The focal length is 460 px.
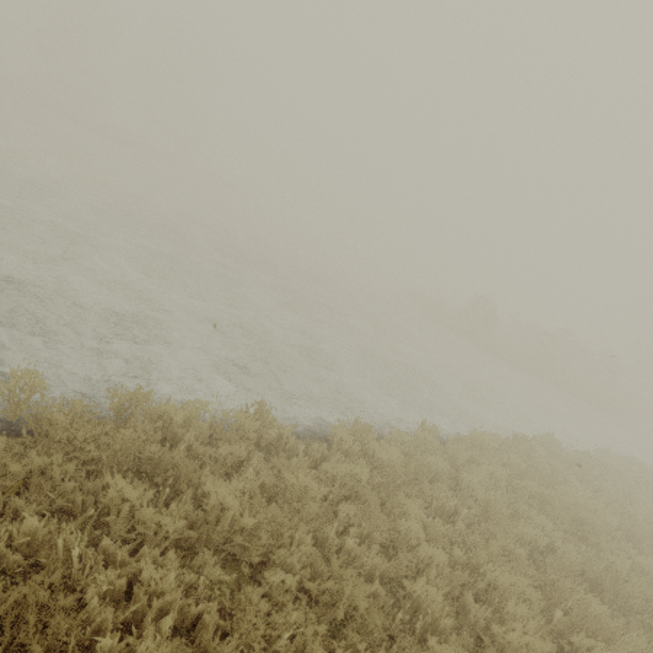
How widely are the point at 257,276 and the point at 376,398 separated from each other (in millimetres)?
8612

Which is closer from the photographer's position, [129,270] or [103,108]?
[129,270]

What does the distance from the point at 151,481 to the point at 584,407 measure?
2758 centimetres

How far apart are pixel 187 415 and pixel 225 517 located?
2.08 metres

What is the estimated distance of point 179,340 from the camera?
9.28m

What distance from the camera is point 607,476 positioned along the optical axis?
42.9ft

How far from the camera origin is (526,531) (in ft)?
24.4

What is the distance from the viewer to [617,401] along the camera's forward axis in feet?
109

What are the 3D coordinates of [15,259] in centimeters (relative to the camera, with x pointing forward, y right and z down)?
(911, -641, -138)

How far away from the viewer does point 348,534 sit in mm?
5866

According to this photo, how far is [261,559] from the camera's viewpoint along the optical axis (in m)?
4.39

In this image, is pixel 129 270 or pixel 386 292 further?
pixel 386 292

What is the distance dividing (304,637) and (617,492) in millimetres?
11761

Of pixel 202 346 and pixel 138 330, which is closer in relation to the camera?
pixel 138 330

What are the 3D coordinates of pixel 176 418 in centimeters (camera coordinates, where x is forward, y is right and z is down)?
(577, -194, 119)

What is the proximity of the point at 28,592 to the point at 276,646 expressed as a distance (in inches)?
76.5

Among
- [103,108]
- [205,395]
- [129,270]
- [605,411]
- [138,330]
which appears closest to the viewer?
[205,395]

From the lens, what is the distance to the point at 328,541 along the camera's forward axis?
5.25 metres

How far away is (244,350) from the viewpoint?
34.4 ft

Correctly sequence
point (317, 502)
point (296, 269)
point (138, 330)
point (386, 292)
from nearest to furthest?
point (317, 502), point (138, 330), point (296, 269), point (386, 292)

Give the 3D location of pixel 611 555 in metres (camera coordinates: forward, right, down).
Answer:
(8.57, 5.05, 4.10)
